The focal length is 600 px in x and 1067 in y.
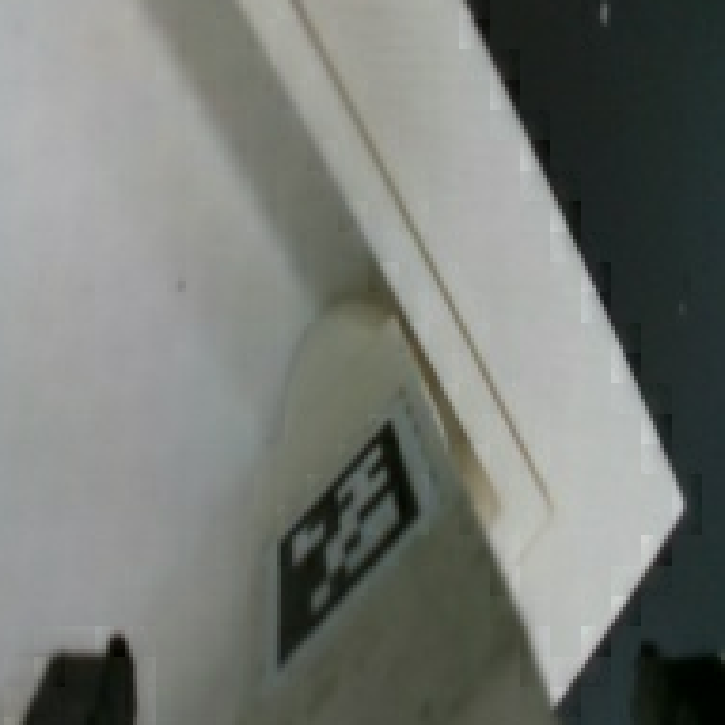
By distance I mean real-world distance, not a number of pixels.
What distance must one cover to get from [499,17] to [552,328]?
0.141 ft

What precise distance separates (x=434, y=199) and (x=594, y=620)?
6.0 centimetres

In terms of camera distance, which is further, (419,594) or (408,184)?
(408,184)

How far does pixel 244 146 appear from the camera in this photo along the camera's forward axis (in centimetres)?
12.6

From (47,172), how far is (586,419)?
0.365ft

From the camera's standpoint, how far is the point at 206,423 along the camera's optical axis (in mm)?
134

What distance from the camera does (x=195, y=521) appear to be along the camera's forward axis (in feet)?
0.450

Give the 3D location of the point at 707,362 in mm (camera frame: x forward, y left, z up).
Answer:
(150, -84, 0)

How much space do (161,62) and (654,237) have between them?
0.113 meters

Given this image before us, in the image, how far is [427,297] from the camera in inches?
4.27

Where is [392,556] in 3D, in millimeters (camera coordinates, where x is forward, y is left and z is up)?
(72, -4, -13)

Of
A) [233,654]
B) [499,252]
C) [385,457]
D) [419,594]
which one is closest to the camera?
[419,594]

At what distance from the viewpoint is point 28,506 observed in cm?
13.2

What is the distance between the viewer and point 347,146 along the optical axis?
103 millimetres

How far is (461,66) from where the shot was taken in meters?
0.103

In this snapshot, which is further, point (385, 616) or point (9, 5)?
point (9, 5)

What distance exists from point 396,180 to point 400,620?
0.052 meters

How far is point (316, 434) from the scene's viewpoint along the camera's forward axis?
0.350ft

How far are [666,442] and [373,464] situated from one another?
0.321 ft

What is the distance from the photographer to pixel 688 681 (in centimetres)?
7.6

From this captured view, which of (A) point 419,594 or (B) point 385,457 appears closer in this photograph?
(A) point 419,594

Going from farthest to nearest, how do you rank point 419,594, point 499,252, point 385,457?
point 499,252 > point 385,457 > point 419,594

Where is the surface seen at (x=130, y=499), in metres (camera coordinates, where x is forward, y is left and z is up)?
(0.135, 0.053, -0.017)
